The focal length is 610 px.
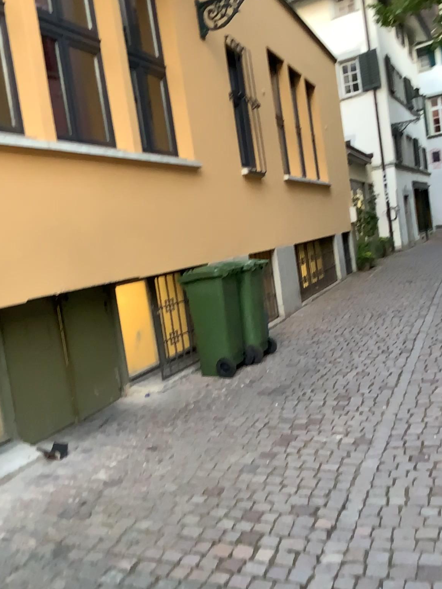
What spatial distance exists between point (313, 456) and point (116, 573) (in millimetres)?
1382

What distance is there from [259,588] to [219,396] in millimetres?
2569

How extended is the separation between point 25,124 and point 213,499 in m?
2.92

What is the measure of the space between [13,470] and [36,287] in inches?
46.0

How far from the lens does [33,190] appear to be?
415 cm

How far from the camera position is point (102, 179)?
487 centimetres

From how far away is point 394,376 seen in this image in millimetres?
4821

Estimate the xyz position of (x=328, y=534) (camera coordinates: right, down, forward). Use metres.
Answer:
(0.47, 1.04, 2.66)

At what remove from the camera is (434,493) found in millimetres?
2852

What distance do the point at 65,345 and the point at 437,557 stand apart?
322 centimetres

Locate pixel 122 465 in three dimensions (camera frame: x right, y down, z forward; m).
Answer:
(-0.59, 1.03, 3.71)

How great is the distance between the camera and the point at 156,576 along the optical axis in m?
2.49

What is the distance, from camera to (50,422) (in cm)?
457

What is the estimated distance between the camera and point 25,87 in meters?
4.38

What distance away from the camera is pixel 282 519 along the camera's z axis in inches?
112

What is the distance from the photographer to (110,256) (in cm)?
490

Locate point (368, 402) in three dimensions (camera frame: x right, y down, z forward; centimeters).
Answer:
(105, 76, 432)
